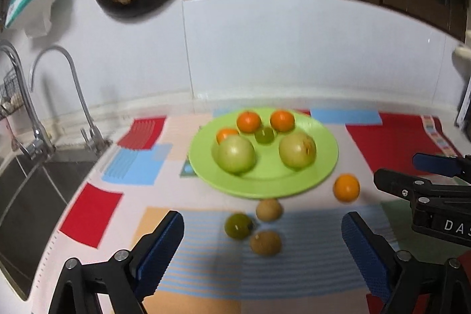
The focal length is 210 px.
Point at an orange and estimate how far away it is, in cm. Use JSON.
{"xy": [347, 184], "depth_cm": 22.1}
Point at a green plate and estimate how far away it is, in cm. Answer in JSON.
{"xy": [271, 178], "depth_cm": 26.0}
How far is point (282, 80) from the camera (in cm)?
38.4
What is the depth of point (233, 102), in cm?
39.6
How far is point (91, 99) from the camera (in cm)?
37.8
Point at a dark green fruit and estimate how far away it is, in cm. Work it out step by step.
Pixel: (238, 225)
Opposite edges: (226, 220), (251, 232)
Size in the image = √((251 - 226)² + (232 - 220)²) = 28 px
True size ≈ 2.7 cm
Depth = focal length · true size / size in the image = 210 · 2.7 / 28 = 20.2 cm
